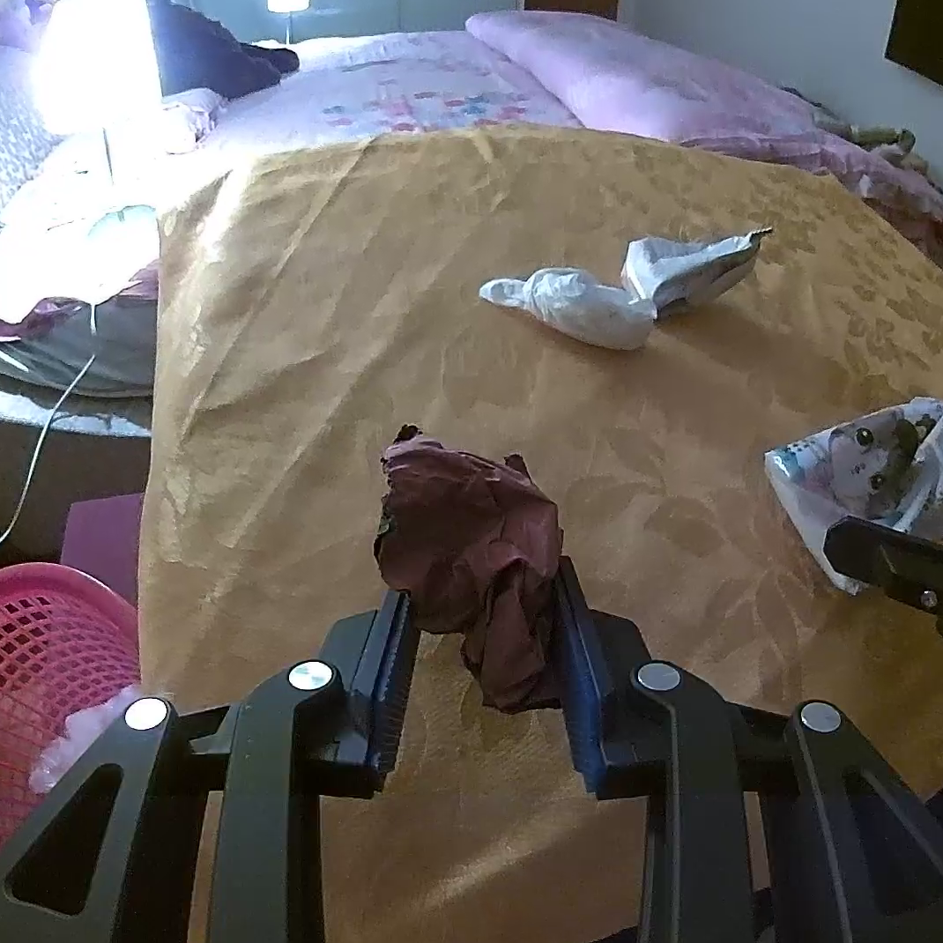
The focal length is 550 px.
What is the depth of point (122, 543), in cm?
40.2
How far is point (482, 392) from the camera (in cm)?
20.1
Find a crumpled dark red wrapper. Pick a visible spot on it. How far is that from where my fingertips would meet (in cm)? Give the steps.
Where the fingertips would meet: pixel (477, 585), depth: about 13.1 cm
Crumpled dark red wrapper: pixel (471, 537), depth: about 10.6 cm
Ahead = object depth - fingertip depth = 10.6 - 13.1 = -2.5 cm
Right of the fingertips: about -0.1 cm
Down from the fingertips: about -1.7 cm
Distance = sqrt(ahead^2 + right^2 + down^2) = sqrt((-2.5)^2 + (-0.1)^2 + (-1.7)^2) = 3.0 cm
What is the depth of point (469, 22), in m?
1.644
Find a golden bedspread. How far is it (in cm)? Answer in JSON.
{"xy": [392, 299], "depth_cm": 23.5}
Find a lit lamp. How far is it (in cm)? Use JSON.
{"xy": [106, 61], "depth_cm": 40.9}
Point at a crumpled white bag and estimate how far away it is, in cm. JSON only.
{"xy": [577, 303], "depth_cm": 19.9}
